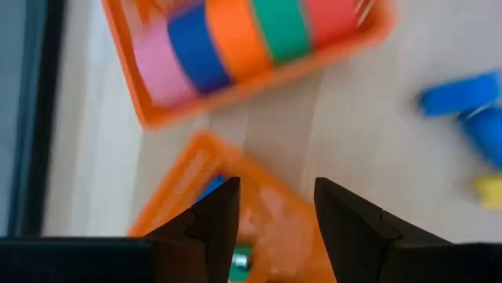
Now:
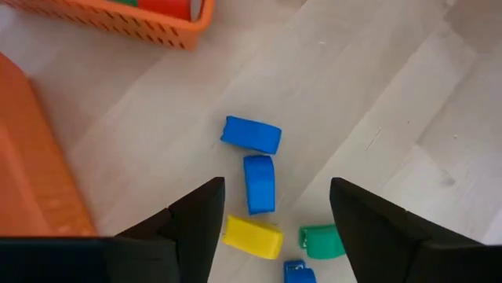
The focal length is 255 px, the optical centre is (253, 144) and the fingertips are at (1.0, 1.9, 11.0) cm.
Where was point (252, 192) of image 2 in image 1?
[488, 147]
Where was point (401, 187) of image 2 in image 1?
out of view
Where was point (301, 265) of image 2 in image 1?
out of view
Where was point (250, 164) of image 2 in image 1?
[475, 125]
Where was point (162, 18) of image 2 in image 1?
[341, 48]
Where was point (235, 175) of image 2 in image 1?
[456, 141]
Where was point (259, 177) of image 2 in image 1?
[489, 131]
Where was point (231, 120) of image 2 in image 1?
[432, 93]
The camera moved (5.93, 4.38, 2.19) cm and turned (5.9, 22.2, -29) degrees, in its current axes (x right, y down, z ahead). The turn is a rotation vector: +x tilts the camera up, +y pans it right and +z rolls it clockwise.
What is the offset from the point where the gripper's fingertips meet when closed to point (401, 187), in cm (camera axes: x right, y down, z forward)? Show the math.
Match in image 1: out of view, so can't triangulate
Depth by eye ≈ 20.4 cm
Right of the camera ≈ 12.0 cm
Down from the camera ≈ 3.5 cm
Offset = (right, down, depth) - fingertips = (12.0, 3.5, 20.4) - (1.0, 1.9, 11.0) = (11.0, 1.6, 9.4) cm
Is that point where the fingertips would close? no
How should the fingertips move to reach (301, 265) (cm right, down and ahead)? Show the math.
Match in image 1: out of view, so can't triangulate
Depth by eye ≈ 17.8 cm
Right of the camera = (x - centre x) * depth / focal length = (301 - 253) * 17.8 / 255 = 3.4 cm
Down from the camera = (y - centre y) * depth / focal length = (265 - 144) * 17.8 / 255 = 8.4 cm
Offset = (right, down, depth) - fingertips = (3.4, 8.4, 17.8) - (1.0, 1.9, 11.0) = (2.4, 6.5, 6.8) cm
Is that point where the fingertips would close? no
